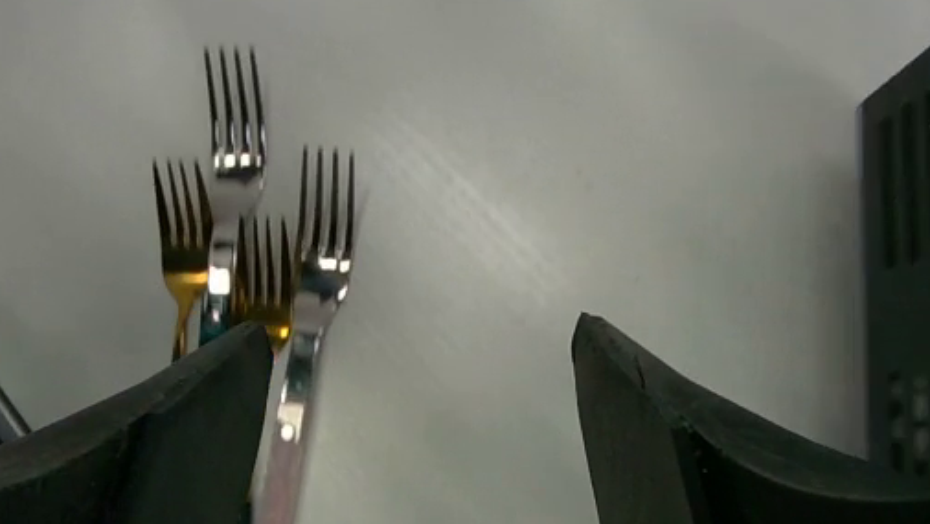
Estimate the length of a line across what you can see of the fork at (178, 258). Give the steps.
True size: about 1.8 cm
Endpoints: (163, 260), (207, 255)
Size in pixels = sqrt((207 - 163)^2 + (260 - 255)^2) = 44 px
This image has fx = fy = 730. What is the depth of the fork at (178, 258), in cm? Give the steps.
Depth = focal length * true size / size in pixels = 730 * 1.8 / 44 = 29.9 cm
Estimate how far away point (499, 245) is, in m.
0.295
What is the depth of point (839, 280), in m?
0.282
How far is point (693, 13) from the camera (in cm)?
30.4
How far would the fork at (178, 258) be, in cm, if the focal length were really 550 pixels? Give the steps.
Depth = focal length * true size / size in pixels = 550 * 1.8 / 44 = 22.5 cm
